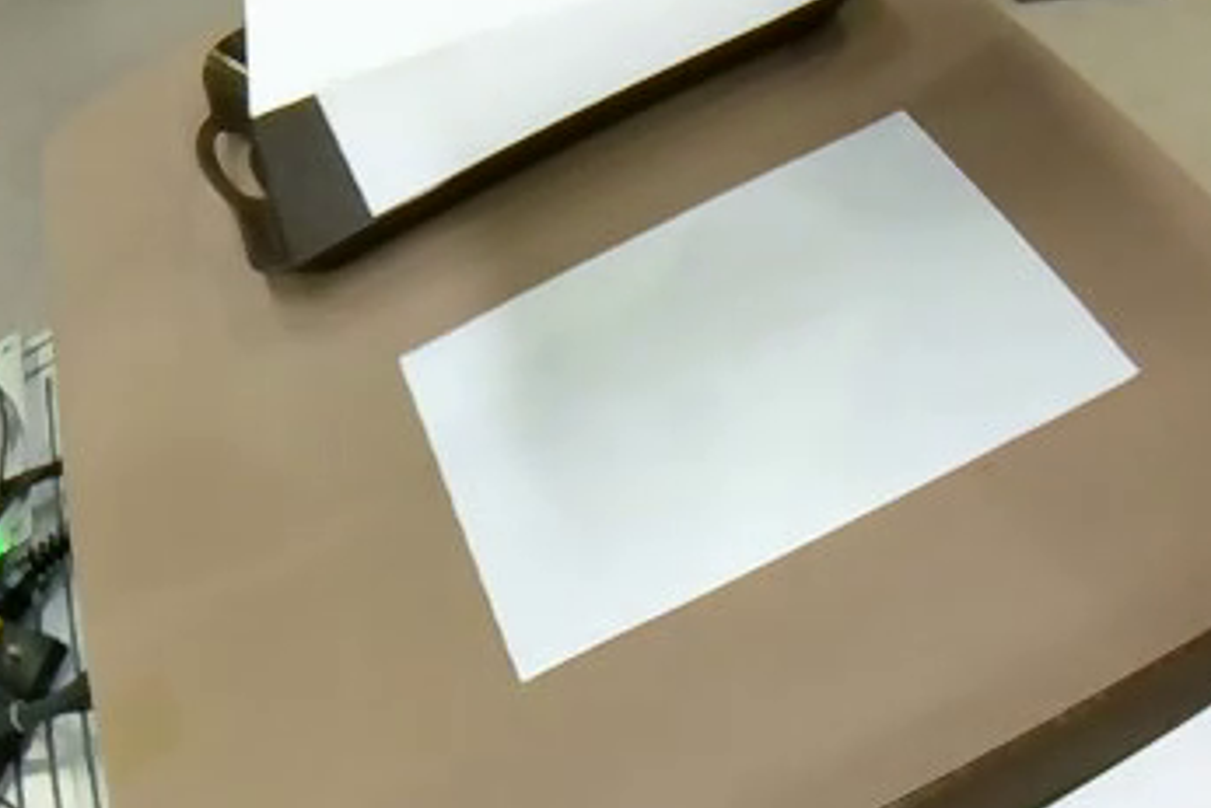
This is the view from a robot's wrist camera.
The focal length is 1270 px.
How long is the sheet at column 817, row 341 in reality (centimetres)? About 29.1 cm.
